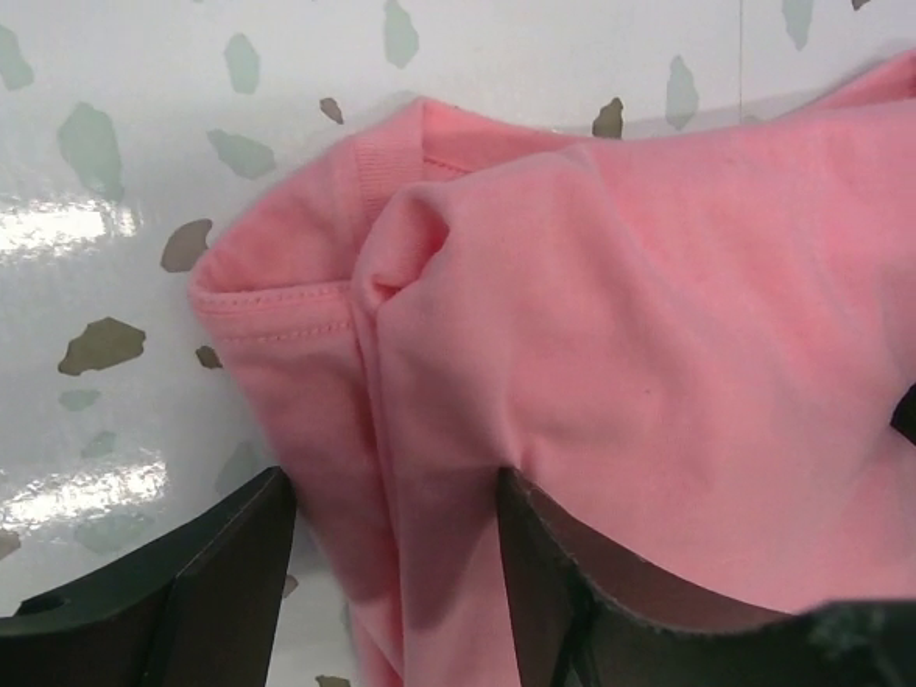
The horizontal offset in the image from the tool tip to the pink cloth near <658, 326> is 0.064 m to the right.
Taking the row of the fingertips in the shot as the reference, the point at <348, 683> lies below it.
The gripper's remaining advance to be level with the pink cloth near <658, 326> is 0.026 m.
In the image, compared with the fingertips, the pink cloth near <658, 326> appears higher.
